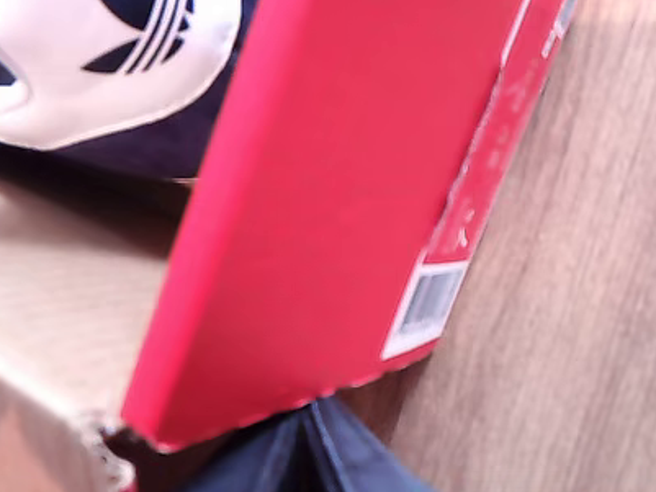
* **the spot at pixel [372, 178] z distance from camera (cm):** 11
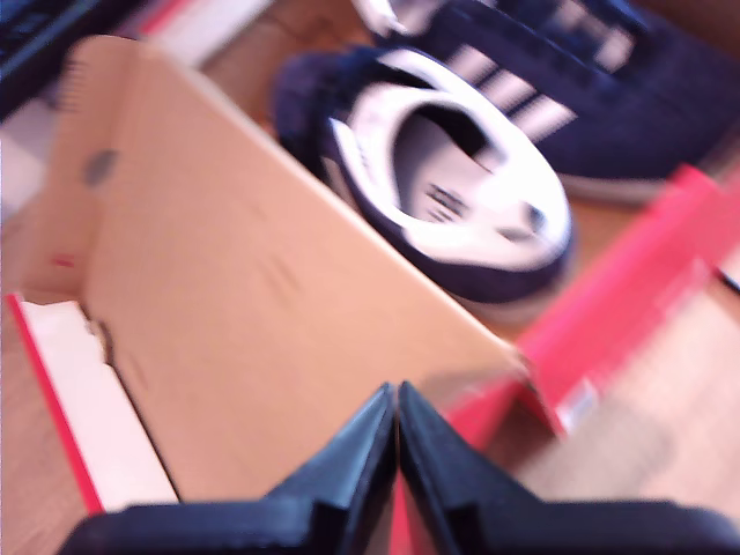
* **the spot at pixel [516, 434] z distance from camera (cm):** 26
